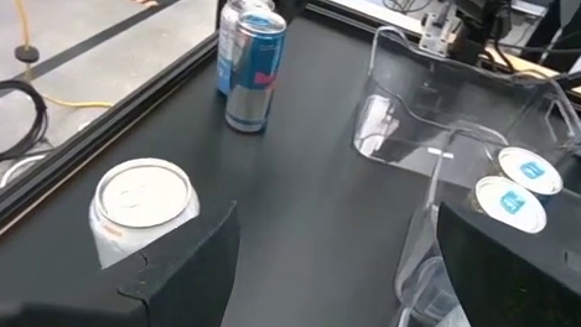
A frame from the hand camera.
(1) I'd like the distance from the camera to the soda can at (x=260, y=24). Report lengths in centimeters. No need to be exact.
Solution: 41 cm
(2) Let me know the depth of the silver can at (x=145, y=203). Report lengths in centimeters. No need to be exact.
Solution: 24 cm
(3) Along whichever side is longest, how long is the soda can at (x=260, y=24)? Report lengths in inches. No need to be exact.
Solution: 6 in
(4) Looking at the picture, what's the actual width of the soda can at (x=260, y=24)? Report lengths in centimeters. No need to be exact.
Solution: 5 cm
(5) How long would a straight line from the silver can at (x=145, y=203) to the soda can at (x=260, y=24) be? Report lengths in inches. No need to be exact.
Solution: 10 in
